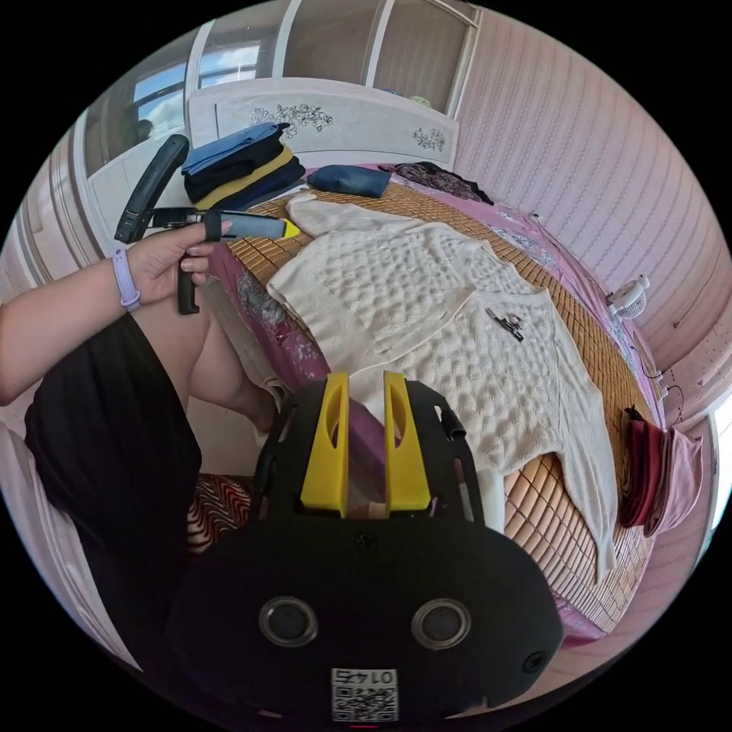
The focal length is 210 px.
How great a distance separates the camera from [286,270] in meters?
0.325

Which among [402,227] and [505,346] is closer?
[505,346]

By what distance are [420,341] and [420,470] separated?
9.93 inches

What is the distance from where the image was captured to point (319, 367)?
0.300 m

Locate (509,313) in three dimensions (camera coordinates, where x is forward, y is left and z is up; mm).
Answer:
(389, -306, 124)

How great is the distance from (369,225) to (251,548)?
1.936ft

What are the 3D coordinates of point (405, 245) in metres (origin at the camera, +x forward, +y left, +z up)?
(0.430, -0.087, 0.283)

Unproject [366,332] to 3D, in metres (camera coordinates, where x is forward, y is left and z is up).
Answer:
(0.299, 0.000, 0.056)

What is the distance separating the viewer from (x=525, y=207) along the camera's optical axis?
1.159 meters

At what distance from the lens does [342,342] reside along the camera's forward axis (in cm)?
29.0

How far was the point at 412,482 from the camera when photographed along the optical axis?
0.063 metres

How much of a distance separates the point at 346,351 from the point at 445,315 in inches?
7.07

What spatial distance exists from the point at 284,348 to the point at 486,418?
324 millimetres

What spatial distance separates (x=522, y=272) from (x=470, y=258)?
8.99 inches

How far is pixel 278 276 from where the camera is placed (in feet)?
1.043

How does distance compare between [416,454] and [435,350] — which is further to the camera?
[435,350]

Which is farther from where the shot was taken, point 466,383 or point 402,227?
point 402,227

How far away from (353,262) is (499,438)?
0.377 meters

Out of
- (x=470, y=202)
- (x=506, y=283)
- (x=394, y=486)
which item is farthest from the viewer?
(x=470, y=202)

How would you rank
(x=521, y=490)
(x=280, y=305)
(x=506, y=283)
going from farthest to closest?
(x=506, y=283)
(x=280, y=305)
(x=521, y=490)

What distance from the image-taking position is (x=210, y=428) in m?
0.738

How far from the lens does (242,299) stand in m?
0.410

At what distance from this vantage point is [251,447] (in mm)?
738
